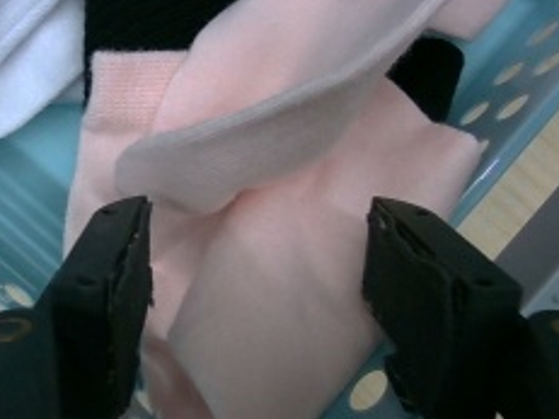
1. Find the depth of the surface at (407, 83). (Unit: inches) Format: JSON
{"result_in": 6}
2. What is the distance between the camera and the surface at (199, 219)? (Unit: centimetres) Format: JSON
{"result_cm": 11}
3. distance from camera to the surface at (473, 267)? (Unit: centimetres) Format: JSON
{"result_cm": 7}
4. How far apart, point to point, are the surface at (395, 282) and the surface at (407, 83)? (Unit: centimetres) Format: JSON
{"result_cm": 8}
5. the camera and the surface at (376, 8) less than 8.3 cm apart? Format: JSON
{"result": false}
